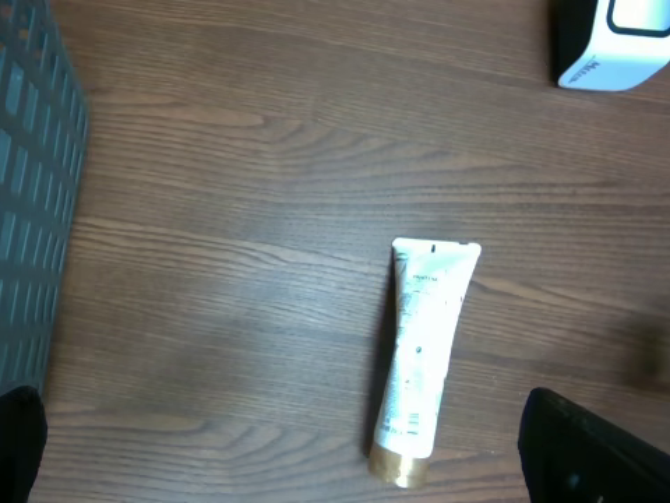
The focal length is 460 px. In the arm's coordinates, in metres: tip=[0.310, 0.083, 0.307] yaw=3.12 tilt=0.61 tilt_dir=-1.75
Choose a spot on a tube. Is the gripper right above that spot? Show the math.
Tube: pixel (433, 263)
Spot straight below the gripper: (233, 339)
Offset right in the picture ≈ 0.173 m
Offset up in the picture ≈ 0.070 m
Picture right, in the arm's axes = (cos(yaw), sin(yaw)) = (cos(3.12), sin(3.12)) = (-1.000, 0.022)
Picture up, in the arm's axes = (-sin(yaw), cos(yaw)) = (-0.022, -1.000)
Move = offset right * picture right + offset up * picture up = 0.173 * (-1.000, 0.022) + 0.070 * (-0.022, -1.000) = (-0.175, -0.066) m
Target = tip + move = (0.310, 0.083) + (-0.175, -0.066) = (0.135, 0.017) m
Distance to move = sqrt((-0.175)^2 + (-0.066)^2) = 0.187 m
Lined up (within 0.02 m)? 0.187 >= 0.02, so no
